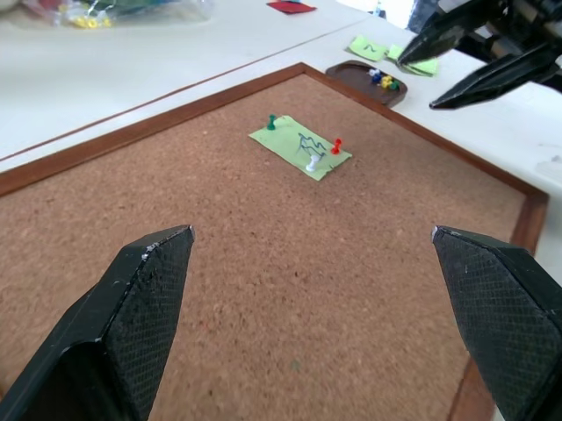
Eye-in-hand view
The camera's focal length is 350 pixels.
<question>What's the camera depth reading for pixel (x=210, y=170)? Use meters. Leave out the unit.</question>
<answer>0.253</answer>
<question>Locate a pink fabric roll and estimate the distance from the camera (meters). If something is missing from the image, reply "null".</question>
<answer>null</answer>
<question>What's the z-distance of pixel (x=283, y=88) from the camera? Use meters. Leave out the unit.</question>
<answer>0.364</answer>
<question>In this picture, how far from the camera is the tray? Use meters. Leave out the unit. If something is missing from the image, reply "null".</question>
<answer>0.423</answer>
